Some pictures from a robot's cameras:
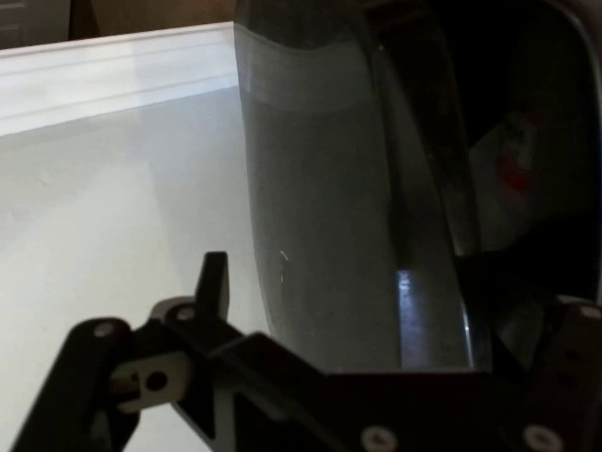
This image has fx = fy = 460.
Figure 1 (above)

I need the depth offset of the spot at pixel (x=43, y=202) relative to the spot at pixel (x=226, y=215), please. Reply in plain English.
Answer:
I'd say -4.7 in.
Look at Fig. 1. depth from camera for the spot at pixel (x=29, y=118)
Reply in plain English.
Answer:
13.3 in.
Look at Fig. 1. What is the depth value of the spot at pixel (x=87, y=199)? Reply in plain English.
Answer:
Maybe 15.2 in.
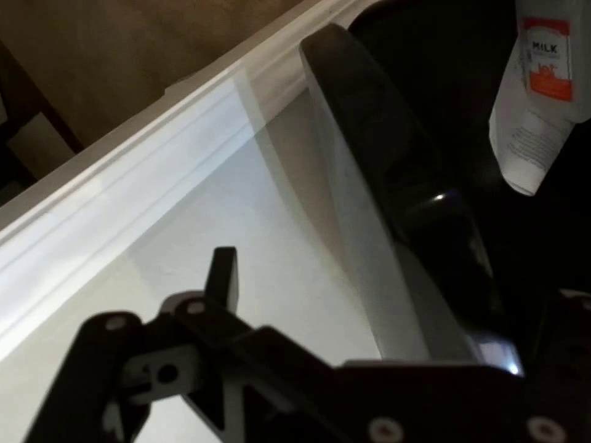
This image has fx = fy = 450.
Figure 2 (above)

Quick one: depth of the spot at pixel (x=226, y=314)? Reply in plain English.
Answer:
The spot at pixel (x=226, y=314) sits about 4.4 in away.
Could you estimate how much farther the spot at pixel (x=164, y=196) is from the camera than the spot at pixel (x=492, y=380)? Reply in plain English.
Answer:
by 10.0 in
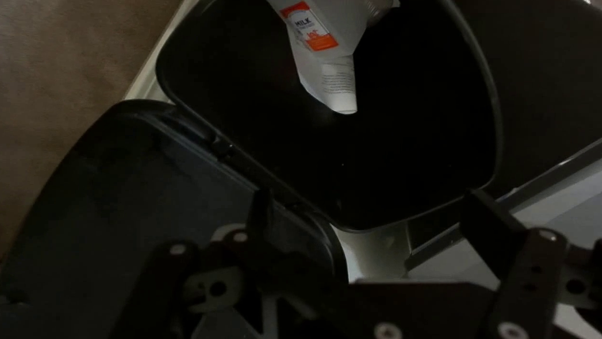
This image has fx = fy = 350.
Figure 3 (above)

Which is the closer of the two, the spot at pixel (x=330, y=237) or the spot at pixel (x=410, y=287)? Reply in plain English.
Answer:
I'd say the spot at pixel (x=410, y=287).
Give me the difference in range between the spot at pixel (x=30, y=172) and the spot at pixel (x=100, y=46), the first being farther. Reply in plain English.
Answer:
Approximately 11.6 in.
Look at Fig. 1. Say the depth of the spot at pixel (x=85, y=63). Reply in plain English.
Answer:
Its depth is about 14.0 in.
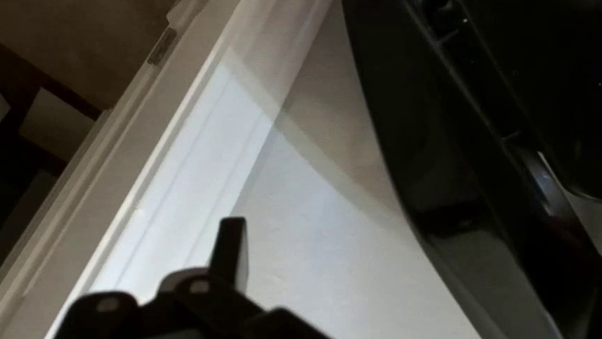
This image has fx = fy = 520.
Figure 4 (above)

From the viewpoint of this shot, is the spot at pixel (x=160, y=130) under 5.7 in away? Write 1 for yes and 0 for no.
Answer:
0
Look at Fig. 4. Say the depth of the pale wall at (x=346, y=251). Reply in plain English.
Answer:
About 15.9 in from the camera.
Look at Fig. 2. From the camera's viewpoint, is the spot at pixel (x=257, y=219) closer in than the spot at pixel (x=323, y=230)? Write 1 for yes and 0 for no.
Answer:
1
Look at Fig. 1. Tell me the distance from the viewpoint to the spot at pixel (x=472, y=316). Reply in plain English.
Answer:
The spot at pixel (x=472, y=316) sits about 6.5 in away.
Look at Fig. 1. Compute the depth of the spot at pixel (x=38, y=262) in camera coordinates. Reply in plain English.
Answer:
Depth: 14.6 in.
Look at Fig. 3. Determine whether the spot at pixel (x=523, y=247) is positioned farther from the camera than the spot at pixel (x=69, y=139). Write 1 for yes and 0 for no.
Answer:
0
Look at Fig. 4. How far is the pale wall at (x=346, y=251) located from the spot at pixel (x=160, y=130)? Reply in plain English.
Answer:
Close to 6.8 in.
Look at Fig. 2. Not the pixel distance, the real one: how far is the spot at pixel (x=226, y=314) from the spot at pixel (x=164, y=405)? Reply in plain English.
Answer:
Just about 11.6 in.
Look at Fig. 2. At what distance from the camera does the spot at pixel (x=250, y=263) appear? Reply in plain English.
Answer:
About 16.7 in.
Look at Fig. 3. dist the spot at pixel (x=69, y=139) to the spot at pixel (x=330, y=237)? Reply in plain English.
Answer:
My estimate is 41.0 in.
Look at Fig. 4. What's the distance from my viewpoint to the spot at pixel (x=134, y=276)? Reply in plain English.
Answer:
That's 11.3 in.
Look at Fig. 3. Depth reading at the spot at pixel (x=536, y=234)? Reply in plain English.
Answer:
4.7 in or so.
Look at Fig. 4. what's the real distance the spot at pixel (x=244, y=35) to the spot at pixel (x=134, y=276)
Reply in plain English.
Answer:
Looks like 7.0 in.
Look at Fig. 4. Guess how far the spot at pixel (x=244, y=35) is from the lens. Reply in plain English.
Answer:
14.1 in.
